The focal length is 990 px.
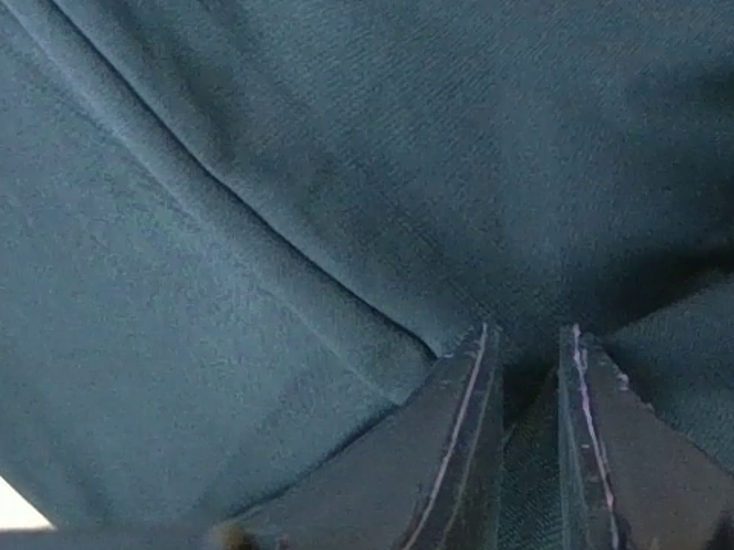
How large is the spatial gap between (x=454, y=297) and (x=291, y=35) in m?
0.050

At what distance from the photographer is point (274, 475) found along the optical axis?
220 mm

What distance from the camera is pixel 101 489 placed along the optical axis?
253 millimetres

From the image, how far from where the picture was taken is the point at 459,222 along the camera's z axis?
6.31 inches

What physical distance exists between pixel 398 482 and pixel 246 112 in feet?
0.303

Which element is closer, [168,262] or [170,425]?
[168,262]

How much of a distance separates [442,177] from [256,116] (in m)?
0.033

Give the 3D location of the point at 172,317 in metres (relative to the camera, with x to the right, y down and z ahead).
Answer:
(-0.038, 0.008, 0.209)

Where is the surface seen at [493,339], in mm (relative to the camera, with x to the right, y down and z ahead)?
(18, 9, 140)

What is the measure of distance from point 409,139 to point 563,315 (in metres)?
0.038

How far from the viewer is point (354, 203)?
16.7 cm

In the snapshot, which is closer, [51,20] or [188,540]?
[188,540]

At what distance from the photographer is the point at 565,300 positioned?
157 millimetres

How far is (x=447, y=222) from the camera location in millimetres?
162

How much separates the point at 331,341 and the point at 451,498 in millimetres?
97

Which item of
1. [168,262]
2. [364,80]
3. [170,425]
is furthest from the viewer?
[170,425]

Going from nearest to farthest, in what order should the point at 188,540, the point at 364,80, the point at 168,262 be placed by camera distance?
the point at 188,540
the point at 364,80
the point at 168,262

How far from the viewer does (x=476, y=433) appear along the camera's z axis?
0.373ft

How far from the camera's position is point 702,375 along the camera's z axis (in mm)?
144

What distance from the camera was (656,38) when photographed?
0.421 ft

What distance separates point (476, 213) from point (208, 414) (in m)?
0.090

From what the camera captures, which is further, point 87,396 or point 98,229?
point 87,396

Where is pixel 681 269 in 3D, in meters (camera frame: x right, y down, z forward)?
(0.049, -0.001, 0.147)
